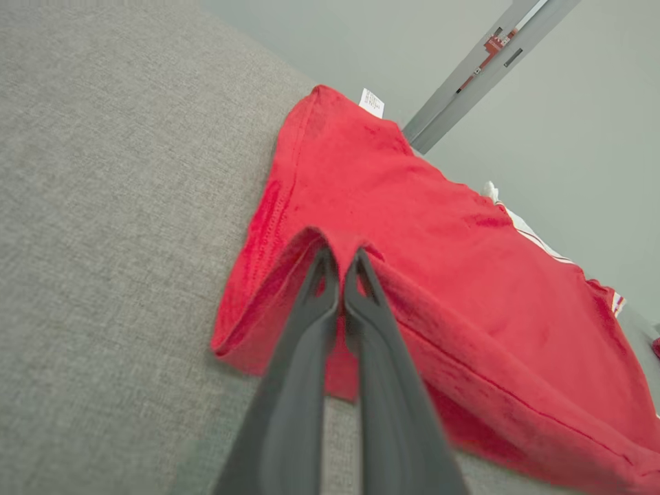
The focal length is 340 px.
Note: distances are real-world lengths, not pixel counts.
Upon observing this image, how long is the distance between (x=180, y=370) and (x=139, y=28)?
241 mm

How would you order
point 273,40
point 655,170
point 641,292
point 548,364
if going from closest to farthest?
point 548,364 < point 273,40 < point 655,170 < point 641,292

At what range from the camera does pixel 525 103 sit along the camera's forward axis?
60.6 centimetres

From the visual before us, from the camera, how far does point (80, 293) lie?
0.122 m

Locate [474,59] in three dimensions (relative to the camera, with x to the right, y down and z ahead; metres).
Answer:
(0.254, -0.330, 0.566)

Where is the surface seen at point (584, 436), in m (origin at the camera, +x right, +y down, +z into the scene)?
(0.125, 0.093, 0.161)

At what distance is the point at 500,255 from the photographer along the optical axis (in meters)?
0.312

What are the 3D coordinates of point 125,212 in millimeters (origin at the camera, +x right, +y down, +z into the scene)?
(-91, -16, 147)

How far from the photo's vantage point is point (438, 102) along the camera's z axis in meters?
0.626

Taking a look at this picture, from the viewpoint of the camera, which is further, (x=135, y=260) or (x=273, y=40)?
(x=273, y=40)

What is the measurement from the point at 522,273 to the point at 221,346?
0.965ft

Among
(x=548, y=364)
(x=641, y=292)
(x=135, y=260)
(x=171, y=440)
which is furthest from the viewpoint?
(x=641, y=292)

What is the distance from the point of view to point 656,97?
0.563 metres

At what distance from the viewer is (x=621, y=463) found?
17.0cm

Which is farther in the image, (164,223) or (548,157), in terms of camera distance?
(548,157)

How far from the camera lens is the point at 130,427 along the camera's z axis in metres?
0.111

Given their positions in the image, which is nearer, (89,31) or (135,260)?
(135,260)

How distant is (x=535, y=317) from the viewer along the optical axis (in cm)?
28.4

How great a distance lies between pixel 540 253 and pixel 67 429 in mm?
425

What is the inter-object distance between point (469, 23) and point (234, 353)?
63.2cm

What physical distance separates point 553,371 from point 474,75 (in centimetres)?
53.3

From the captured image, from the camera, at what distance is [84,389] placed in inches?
4.31

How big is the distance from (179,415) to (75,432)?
0.102ft
